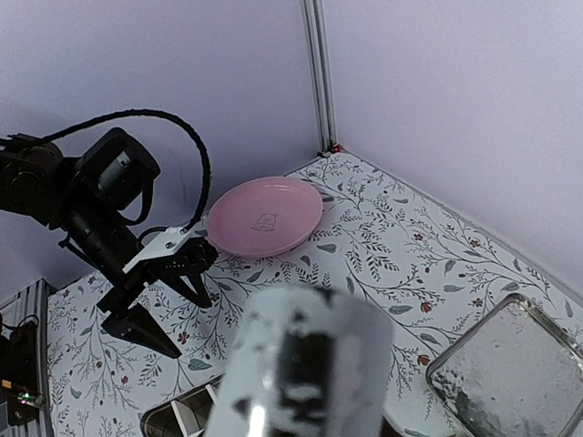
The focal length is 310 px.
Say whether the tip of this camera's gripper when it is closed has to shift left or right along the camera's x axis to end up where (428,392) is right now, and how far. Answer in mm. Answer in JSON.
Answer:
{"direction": "right", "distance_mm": 146}

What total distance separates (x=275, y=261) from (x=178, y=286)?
0.514ft

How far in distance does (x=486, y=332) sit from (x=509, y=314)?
0.152 ft

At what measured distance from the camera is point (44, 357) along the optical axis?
358 mm

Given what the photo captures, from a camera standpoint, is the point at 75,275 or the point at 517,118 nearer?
the point at 517,118

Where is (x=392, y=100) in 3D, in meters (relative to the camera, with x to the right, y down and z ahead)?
(0.179, -0.208, 0.513)

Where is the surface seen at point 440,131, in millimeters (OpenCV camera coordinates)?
(239, -138, 452)

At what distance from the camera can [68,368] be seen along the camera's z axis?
0.345m

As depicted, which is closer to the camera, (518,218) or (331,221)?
(518,218)

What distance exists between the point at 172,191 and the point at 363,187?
0.372 meters

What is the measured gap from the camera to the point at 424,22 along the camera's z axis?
369mm

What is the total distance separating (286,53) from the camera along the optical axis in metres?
0.574

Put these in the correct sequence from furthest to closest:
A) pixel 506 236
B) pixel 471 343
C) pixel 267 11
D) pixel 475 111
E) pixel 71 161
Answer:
pixel 267 11 > pixel 506 236 > pixel 475 111 > pixel 471 343 > pixel 71 161

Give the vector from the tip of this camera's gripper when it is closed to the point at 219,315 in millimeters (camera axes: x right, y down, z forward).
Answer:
(-102, 83, 310)

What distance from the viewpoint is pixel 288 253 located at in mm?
472

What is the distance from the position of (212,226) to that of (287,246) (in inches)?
5.77

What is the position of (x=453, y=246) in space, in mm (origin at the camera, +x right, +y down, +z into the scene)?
(244, 45, 428)

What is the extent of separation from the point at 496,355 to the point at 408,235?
0.750 feet

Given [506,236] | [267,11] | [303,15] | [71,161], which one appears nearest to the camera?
[71,161]

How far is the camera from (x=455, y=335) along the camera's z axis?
1.056 ft

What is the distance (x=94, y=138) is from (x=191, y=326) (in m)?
0.359

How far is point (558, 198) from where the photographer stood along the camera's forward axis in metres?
0.309

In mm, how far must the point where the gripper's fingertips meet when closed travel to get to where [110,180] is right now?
264

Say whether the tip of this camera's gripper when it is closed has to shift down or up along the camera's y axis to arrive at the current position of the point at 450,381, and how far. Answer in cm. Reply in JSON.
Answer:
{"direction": "down", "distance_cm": 13.1}

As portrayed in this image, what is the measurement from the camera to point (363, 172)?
609 millimetres

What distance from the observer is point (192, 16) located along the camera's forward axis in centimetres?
44.3

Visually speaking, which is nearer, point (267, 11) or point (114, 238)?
point (114, 238)
